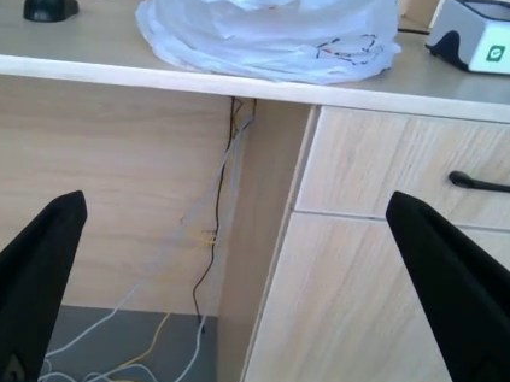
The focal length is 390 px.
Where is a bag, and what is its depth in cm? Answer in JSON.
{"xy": [271, 31], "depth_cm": 31.6}
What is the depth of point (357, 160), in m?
0.408
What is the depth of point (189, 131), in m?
0.862
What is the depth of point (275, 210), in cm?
51.3
